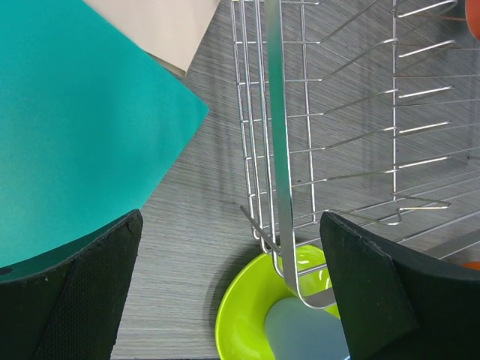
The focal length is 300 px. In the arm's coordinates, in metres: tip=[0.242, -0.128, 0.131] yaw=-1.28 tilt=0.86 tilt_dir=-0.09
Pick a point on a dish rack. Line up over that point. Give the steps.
Dish rack: at (352, 105)
Going straight down, the gripper lands at: (181, 190)
Offset right in the picture ~ 0.186 m
Offset up in the picture ~ 0.084 m
Picture right, in the arm's axes = (cos(yaw), sin(yaw)) = (cos(-1.28), sin(-1.28)) = (0.287, -0.958)
Picture up, in the arm's axes = (-sin(yaw), cos(yaw)) = (0.958, 0.287)
Move = offset right * picture right + offset up * picture up = 0.186 * (0.287, -0.958) + 0.084 * (0.958, 0.287) = (0.134, -0.154) m
Goal = tip + move = (0.242, -0.128) + (0.134, -0.154) = (0.376, -0.282) m
Distance to move = sqrt(0.134**2 + (-0.154)**2) = 0.204 m
Lined up before the move (within 0.02 m)? 0.204 >= 0.02, so no
